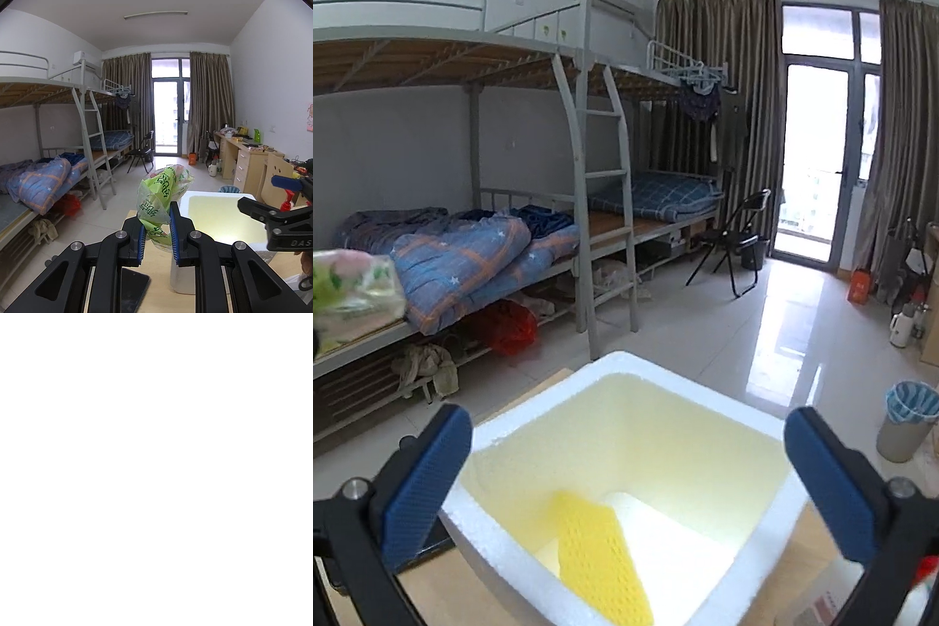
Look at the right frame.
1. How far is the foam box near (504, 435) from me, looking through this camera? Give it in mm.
205 mm
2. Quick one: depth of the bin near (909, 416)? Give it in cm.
107.7 cm
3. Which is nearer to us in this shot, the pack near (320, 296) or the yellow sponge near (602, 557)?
the pack
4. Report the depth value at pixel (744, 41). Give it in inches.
106.7 in
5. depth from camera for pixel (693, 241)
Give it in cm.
317.8 cm
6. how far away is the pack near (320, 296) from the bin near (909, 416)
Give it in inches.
62.1 in
